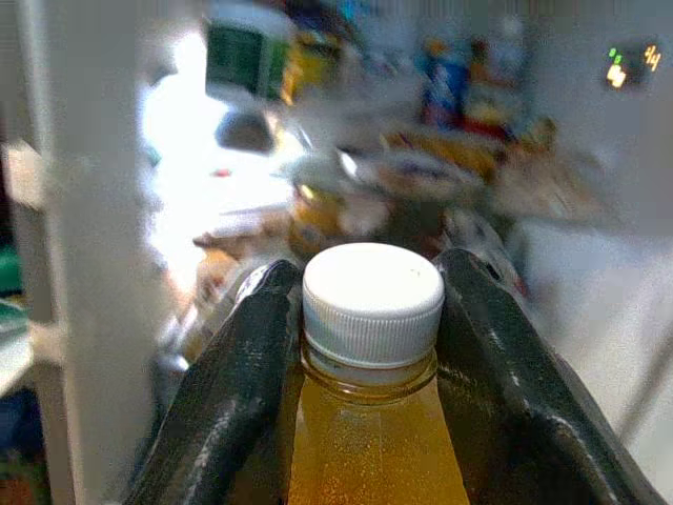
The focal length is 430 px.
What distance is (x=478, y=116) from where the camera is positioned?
0.627 meters

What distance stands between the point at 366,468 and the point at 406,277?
0.040 m

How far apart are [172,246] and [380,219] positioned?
28.9cm

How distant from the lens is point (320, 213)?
0.569 metres

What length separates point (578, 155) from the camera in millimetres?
511

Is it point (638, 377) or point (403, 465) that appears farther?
point (638, 377)

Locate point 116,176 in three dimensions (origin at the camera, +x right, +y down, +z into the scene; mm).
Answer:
(-195, -63, 382)

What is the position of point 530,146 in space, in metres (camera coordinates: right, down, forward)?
(0.257, -0.130, 0.558)

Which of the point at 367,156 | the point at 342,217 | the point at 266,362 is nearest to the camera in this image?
the point at 266,362

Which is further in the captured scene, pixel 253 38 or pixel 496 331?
pixel 253 38

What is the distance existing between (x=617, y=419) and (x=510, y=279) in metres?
0.184

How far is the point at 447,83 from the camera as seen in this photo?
2.054ft

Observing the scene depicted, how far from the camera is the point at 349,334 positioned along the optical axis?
73 millimetres

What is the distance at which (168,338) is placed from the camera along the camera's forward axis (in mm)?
545

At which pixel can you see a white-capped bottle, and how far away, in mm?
(373, 400), 80 mm

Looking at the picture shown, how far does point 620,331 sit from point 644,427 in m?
0.084

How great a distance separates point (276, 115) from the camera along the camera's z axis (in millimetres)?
461

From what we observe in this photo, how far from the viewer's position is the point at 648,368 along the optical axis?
35.7 cm
